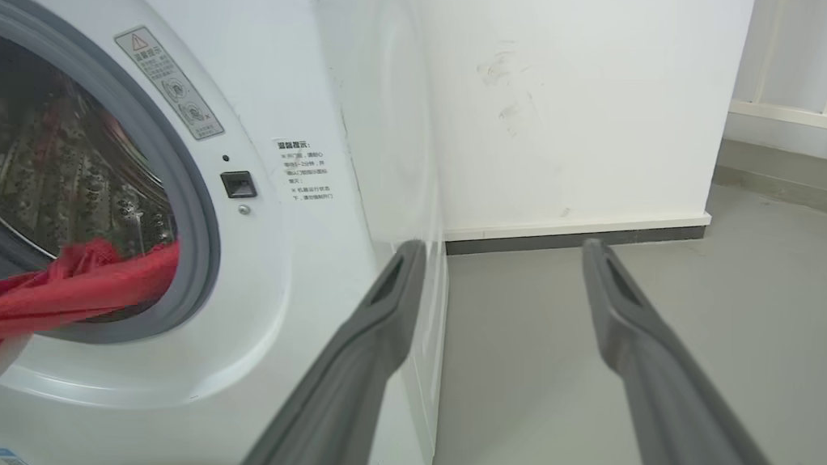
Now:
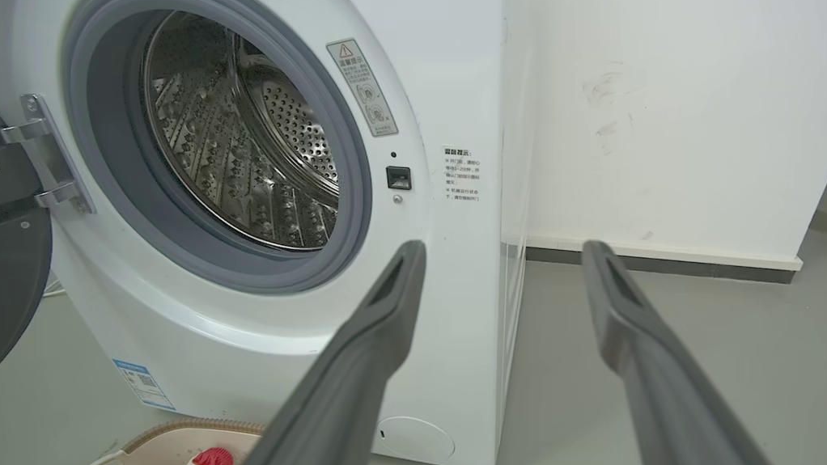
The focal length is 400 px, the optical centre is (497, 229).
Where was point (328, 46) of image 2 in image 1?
[117, 39]
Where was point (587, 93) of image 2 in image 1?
[482, 75]
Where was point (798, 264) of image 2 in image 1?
[707, 219]
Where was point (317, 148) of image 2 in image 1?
hidden
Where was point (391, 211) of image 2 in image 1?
[240, 224]
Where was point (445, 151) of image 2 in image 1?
[279, 146]
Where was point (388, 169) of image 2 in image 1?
[224, 176]
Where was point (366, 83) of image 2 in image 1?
[172, 77]
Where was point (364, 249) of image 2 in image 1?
[221, 272]
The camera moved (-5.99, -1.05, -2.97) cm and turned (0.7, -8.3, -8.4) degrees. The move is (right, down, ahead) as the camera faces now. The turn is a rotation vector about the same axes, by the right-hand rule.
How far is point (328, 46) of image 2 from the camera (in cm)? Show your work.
In image 1: (117, 39)
Lens distortion: too large to triangulate
Depth by eye ≈ 32.5 cm
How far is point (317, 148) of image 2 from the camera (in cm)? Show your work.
In image 1: hidden, so can't triangulate
Depth by eye ≈ 80.9 cm
